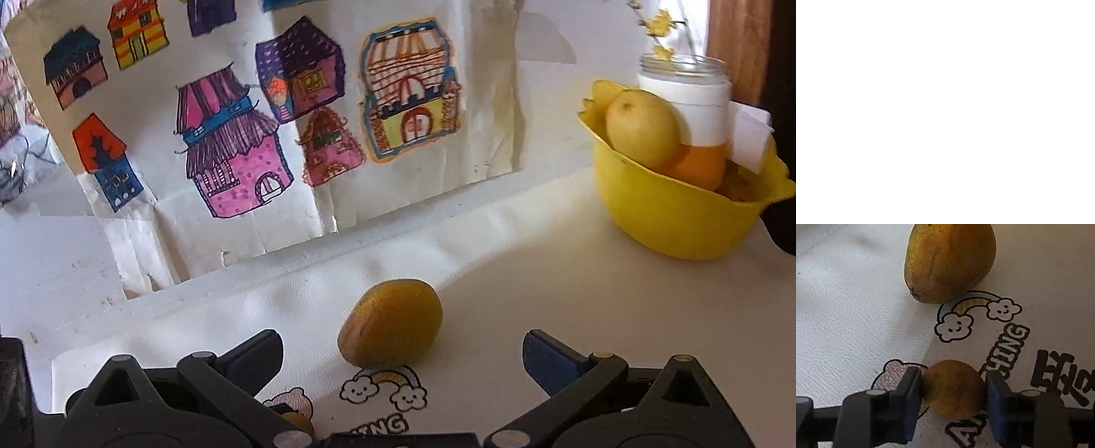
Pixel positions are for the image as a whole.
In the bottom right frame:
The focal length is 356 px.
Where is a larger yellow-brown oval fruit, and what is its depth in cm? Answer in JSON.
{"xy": [948, 251], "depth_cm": 19.7}
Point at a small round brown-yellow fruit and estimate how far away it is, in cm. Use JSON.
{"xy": [952, 388], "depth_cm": 14.4}
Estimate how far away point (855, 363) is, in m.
0.180
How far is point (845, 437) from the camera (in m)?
0.076
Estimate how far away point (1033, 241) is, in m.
0.285
